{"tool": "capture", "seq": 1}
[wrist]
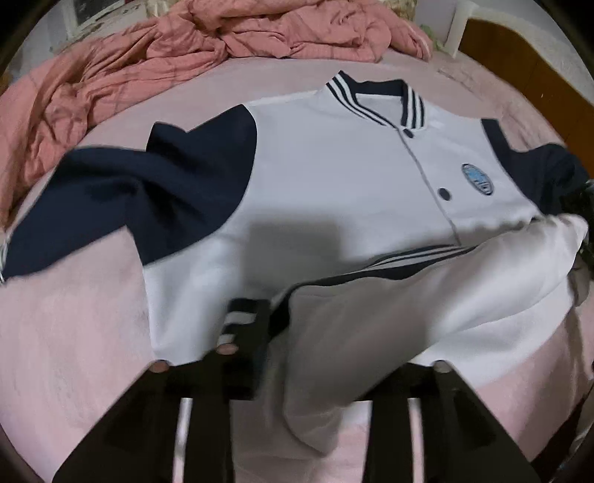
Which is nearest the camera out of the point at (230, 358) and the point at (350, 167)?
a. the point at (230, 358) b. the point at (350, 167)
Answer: a. the point at (230, 358)
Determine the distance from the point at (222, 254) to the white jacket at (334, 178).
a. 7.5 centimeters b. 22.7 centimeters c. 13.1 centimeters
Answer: c. 13.1 centimeters
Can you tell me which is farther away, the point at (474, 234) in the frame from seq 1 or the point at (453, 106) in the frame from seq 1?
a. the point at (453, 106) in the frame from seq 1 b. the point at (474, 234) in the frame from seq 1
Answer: a. the point at (453, 106) in the frame from seq 1
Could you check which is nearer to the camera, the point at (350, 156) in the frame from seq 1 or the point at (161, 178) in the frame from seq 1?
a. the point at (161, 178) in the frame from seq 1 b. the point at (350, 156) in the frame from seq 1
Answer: a. the point at (161, 178) in the frame from seq 1
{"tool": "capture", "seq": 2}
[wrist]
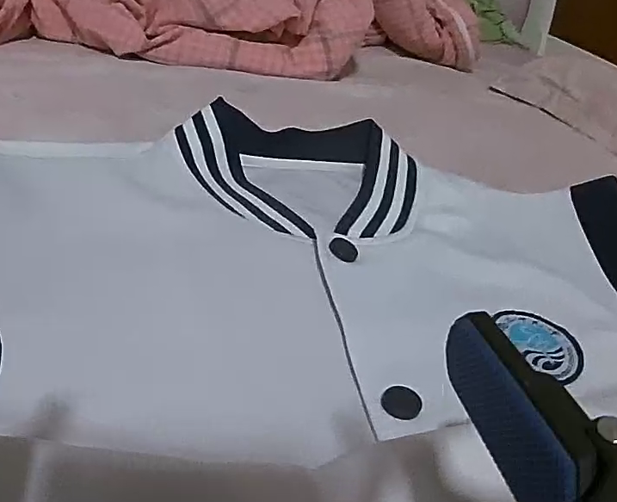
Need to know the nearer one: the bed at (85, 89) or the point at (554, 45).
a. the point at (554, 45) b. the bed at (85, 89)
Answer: b. the bed at (85, 89)
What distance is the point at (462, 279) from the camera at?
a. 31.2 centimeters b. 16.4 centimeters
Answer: a. 31.2 centimeters
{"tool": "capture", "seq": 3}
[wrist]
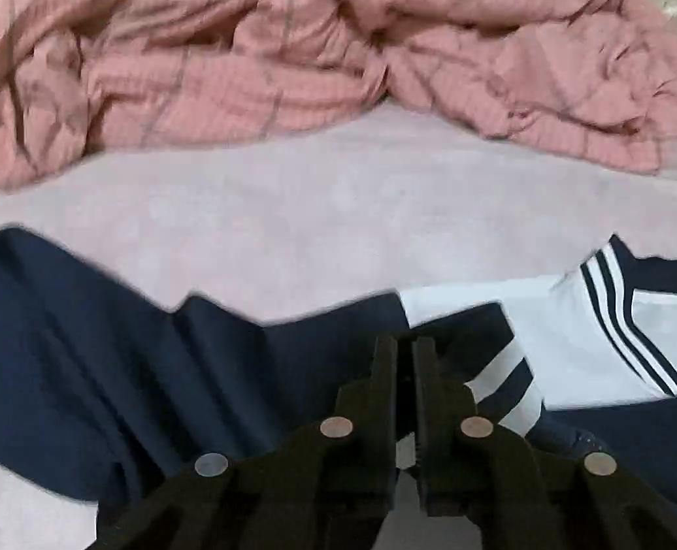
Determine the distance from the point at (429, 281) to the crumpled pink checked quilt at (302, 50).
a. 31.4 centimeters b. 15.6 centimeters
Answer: a. 31.4 centimeters
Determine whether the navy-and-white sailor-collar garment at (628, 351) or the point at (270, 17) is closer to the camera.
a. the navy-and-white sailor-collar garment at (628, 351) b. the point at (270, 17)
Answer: a. the navy-and-white sailor-collar garment at (628, 351)
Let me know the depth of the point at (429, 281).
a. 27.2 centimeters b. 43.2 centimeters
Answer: a. 27.2 centimeters
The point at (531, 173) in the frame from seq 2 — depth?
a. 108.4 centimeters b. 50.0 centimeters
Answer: b. 50.0 centimeters
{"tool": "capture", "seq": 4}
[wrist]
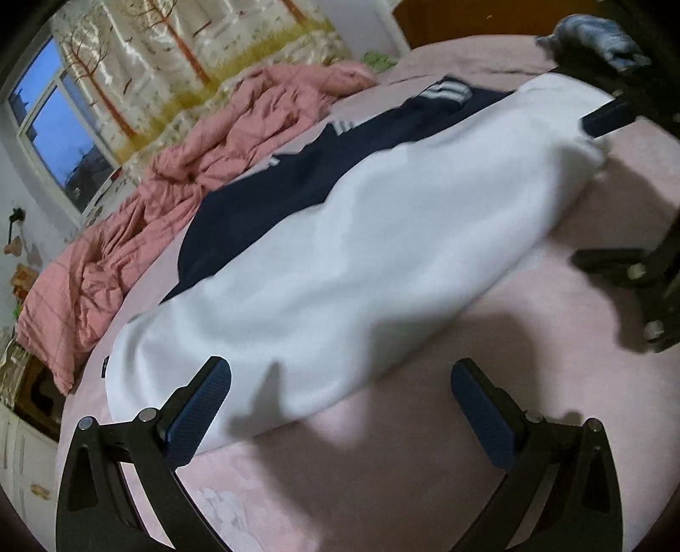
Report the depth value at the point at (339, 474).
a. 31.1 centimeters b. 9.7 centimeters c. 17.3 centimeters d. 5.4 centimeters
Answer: b. 9.7 centimeters
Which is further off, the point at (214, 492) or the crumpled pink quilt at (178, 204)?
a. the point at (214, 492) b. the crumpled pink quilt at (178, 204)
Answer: b. the crumpled pink quilt at (178, 204)
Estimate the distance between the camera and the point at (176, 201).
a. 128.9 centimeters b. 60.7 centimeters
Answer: b. 60.7 centimeters
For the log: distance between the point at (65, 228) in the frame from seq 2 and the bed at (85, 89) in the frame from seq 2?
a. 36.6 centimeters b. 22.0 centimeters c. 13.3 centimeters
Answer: b. 22.0 centimeters
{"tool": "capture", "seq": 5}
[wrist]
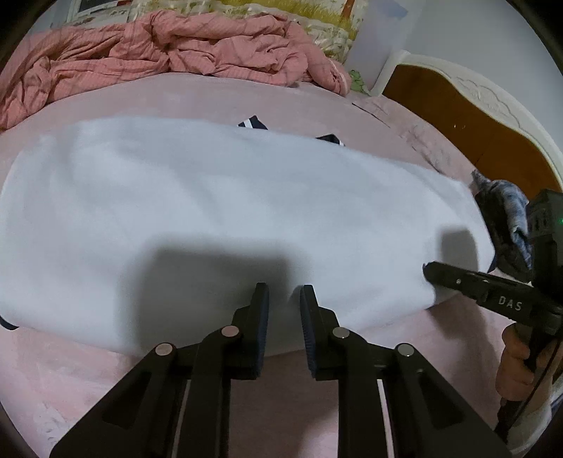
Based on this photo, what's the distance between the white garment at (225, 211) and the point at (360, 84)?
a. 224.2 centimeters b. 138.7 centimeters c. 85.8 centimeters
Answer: b. 138.7 centimeters
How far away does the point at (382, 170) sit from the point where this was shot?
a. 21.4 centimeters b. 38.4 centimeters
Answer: a. 21.4 centimeters
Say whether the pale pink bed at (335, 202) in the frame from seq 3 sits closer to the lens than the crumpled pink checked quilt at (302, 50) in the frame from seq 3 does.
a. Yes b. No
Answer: a. Yes
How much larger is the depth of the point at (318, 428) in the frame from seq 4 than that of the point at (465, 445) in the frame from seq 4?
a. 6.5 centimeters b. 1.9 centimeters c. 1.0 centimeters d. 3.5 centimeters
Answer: d. 3.5 centimeters
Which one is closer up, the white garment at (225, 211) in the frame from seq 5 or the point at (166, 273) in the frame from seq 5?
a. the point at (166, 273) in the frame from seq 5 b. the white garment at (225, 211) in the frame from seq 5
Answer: a. the point at (166, 273) in the frame from seq 5
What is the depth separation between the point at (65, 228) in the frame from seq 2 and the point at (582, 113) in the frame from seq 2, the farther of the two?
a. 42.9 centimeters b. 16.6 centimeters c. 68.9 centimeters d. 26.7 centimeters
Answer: a. 42.9 centimeters
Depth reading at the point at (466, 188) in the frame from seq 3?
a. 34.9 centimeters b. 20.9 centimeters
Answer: a. 34.9 centimeters
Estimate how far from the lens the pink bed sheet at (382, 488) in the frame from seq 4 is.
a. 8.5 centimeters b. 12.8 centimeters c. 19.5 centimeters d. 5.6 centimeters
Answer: a. 8.5 centimeters
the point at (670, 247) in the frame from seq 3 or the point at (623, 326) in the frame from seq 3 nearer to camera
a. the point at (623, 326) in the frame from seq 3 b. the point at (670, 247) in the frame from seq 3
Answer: a. the point at (623, 326) in the frame from seq 3
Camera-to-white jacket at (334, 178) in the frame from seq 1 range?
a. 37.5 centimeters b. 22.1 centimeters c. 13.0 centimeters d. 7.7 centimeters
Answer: b. 22.1 centimeters
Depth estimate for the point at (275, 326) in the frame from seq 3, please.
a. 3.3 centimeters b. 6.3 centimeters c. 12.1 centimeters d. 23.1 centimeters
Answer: d. 23.1 centimeters
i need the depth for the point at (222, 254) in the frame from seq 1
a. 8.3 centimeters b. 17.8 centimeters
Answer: b. 17.8 centimeters
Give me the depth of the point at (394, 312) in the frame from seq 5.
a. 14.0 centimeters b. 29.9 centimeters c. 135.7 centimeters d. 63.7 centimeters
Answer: a. 14.0 centimeters
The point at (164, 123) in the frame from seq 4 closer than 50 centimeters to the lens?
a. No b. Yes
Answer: a. No
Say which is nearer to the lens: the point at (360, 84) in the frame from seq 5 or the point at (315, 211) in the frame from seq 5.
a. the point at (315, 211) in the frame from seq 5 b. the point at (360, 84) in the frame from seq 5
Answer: a. the point at (315, 211) in the frame from seq 5
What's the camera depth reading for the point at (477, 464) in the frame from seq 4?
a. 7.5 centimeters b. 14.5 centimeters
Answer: a. 7.5 centimeters
